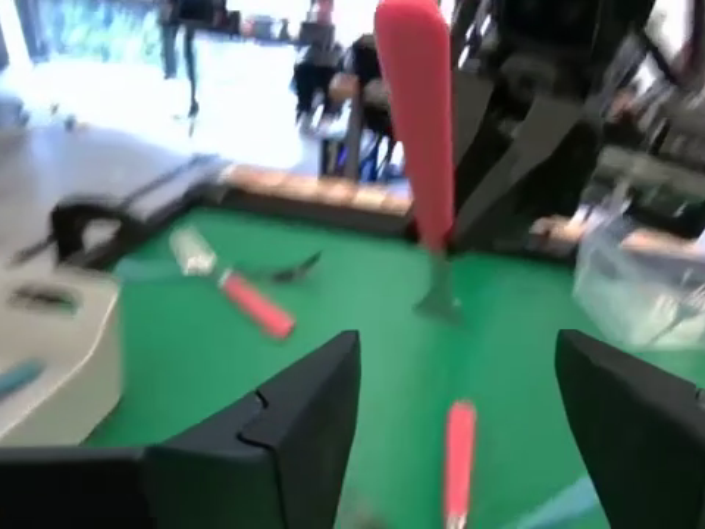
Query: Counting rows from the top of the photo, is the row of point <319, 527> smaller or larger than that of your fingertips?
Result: larger
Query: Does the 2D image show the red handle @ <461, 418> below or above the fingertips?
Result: below
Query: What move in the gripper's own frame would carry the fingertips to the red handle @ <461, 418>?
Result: right: 0.9 inches / down: 6.4 inches / forward: 7.5 inches
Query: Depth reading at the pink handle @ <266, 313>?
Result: 16.9 inches
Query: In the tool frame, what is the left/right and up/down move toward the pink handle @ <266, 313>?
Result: left: 5.7 inches / down: 5.1 inches
